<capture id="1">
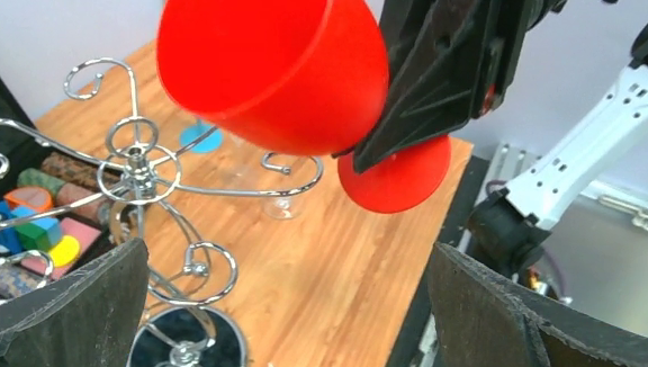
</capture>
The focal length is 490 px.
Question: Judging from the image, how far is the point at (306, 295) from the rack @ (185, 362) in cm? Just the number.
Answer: 18.1

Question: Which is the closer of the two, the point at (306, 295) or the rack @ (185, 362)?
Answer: rack @ (185, 362)

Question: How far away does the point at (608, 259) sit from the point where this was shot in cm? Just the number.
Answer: 75.0

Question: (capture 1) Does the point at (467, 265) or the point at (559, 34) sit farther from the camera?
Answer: point at (559, 34)

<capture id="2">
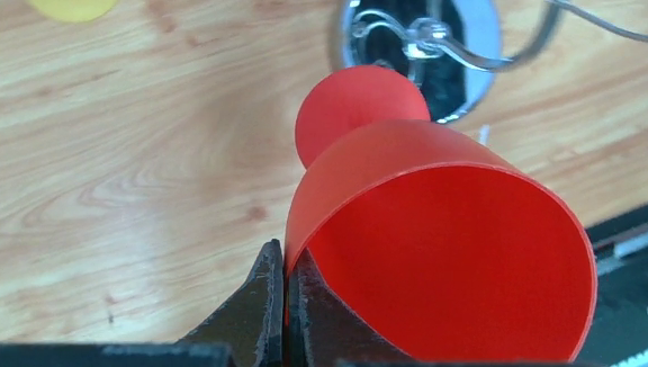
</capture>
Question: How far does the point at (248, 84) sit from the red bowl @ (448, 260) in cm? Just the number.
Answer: 25.2

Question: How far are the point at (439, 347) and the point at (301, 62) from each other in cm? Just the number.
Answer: 28.1

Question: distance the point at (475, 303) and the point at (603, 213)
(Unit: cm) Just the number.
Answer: 39.0

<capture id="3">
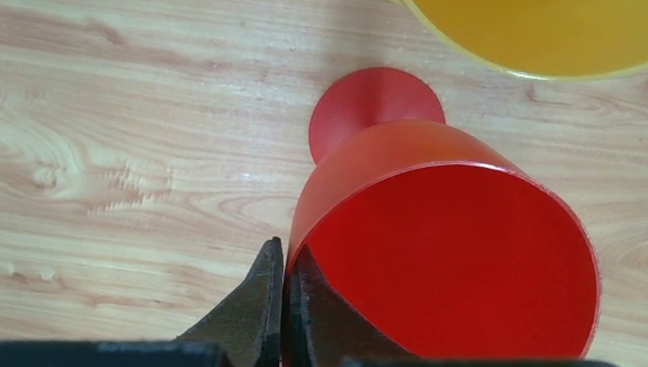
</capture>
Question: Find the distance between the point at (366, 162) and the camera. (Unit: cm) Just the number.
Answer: 12.7

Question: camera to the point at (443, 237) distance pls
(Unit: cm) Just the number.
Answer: 17.9

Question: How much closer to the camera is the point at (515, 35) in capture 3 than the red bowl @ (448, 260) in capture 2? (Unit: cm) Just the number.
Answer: 6.7

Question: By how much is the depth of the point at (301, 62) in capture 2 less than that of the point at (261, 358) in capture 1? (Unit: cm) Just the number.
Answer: 18.5

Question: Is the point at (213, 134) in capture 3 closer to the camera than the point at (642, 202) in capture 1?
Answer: yes

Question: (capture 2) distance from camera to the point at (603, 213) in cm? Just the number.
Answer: 48.4

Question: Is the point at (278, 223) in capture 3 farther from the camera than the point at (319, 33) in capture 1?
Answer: yes

